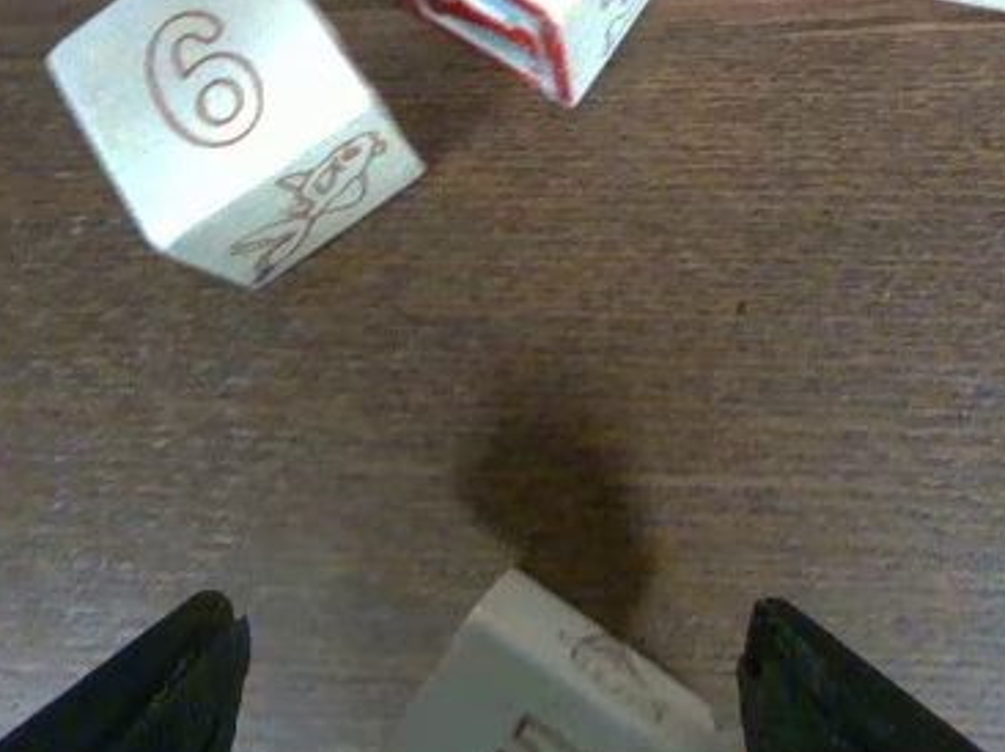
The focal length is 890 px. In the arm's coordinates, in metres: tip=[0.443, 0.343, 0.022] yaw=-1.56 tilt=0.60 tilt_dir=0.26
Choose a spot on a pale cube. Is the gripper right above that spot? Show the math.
Pale cube: at (253, 149)
Where the gripper would land: (484, 642)
Gap right in the picture ≈ -0.027 m
Gap up in the picture ≈ 0.054 m
Picture right, in the arm's axes = (cos(yaw), sin(yaw)) = (cos(-1.56), sin(-1.56)) = (0.011, -1.000)
Picture up, in the arm's axes = (-sin(yaw), cos(yaw)) = (1.000, 0.011)
Move = gap right · picture right + gap up · picture up = -0.027 · (0.011, -1.000) + 0.054 · (1.000, 0.011) = (0.054, 0.028) m
New position = tip + move = (0.443, 0.343) + (0.054, 0.028) = (0.497, 0.371) m
Length of the move = √(0.054² + 0.028²) = 0.061 m
Lined up (within 0.02 m)? 0.061 ≥ 0.02, so no
